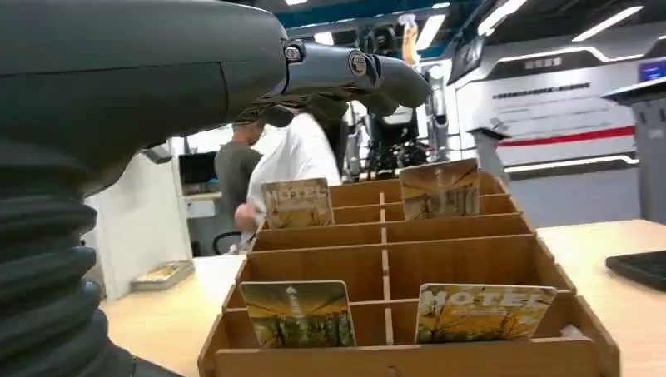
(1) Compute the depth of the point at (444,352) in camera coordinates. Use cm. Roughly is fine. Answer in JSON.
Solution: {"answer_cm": 15}
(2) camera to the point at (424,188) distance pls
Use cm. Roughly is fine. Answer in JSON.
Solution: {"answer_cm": 22}
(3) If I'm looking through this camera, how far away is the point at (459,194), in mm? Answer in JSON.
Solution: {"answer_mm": 222}
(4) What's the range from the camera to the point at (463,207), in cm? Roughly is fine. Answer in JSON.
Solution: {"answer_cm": 23}
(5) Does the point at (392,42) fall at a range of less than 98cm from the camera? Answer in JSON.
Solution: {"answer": false}
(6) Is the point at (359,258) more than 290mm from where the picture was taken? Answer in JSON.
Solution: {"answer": false}
